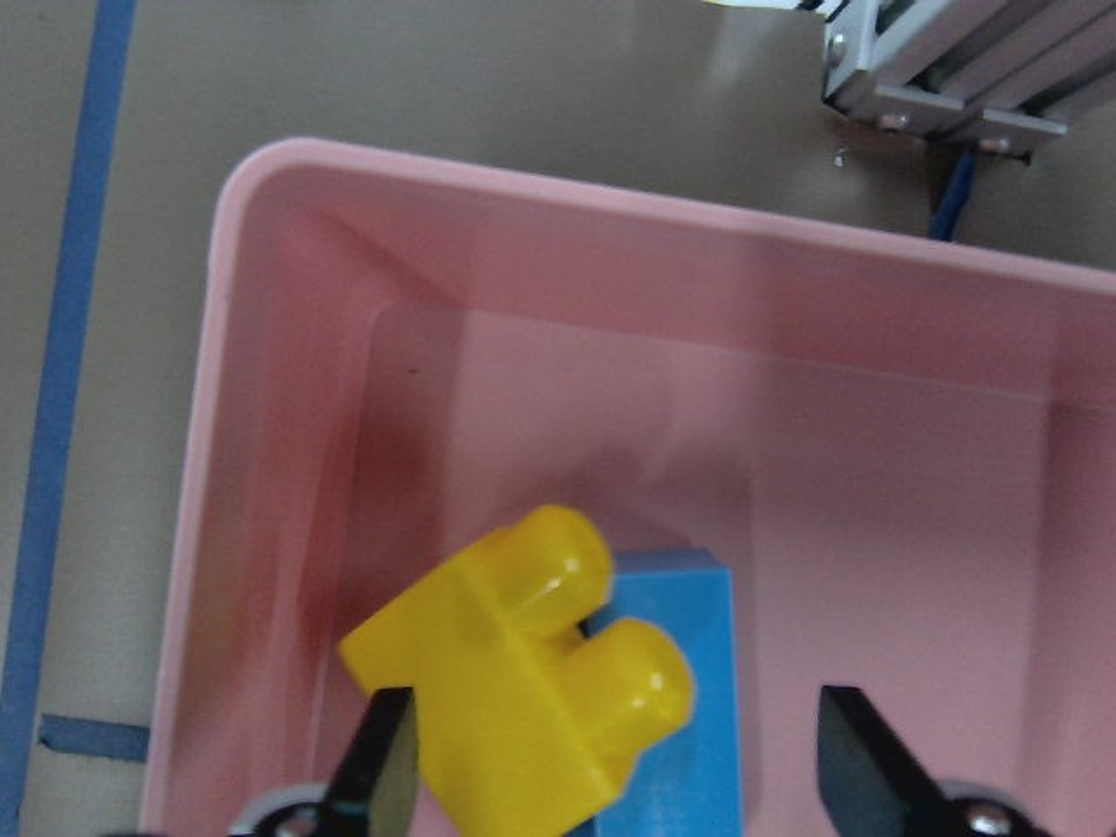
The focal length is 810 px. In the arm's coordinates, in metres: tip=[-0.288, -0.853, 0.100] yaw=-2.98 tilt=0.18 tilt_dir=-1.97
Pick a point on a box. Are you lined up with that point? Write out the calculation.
Box: at (447, 347)
Spot straight below the gripper: (615, 693)
Gap right in the picture ≈ -0.038 m
Gap up in the picture ≈ 0.083 m
Picture right, in the arm's axes = (cos(yaw), sin(yaw)) = (cos(-2.98), sin(-2.98)) = (-0.987, -0.161)
Picture up, in the arm's axes = (-sin(yaw), cos(yaw)) = (0.161, -0.987)
Move = gap right * picture right + gap up * picture up = -0.038 * (-0.987, -0.161) + 0.083 * (0.161, -0.987) = (0.051, -0.076) m
New position = tip + move = (-0.288, -0.853) + (0.051, -0.076) = (-0.237, -0.929) m
Distance to move = sqrt(0.051^2 + (-0.076)^2) = 0.092 m
Lined up (within 0.02 m)? 0.092 >= 0.02, so no
